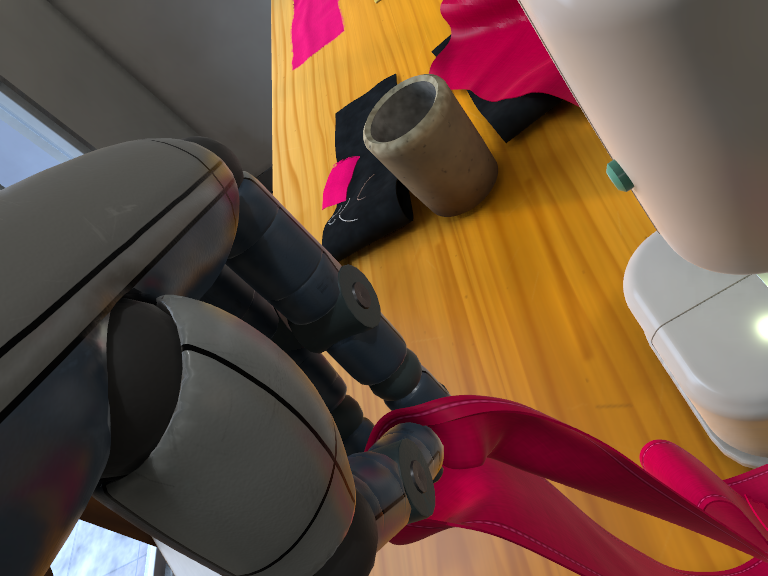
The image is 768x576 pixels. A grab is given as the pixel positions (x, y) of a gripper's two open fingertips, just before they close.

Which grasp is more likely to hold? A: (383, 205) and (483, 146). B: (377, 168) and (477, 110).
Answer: B

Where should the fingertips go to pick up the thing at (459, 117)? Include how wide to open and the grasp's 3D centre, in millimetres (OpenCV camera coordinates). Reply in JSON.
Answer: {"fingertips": [[378, 176], [470, 97]], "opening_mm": 90, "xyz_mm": [30, -113, 516]}

